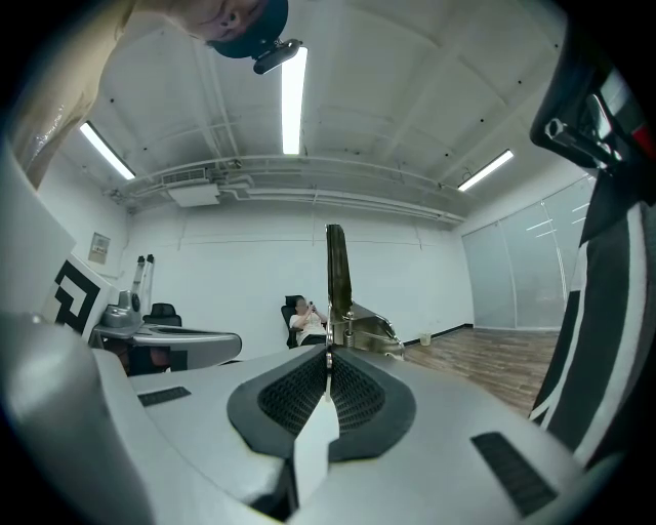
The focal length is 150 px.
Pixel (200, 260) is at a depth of 2.23 meters.
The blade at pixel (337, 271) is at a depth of 0.11 meters.
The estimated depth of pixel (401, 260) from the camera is 3.00 meters.
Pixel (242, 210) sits 2.55 meters from the camera.
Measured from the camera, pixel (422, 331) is 2.76 meters away.
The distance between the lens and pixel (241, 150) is 2.10 meters.
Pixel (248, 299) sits 2.27 meters from the camera.
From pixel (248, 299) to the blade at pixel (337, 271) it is 2.57 meters.
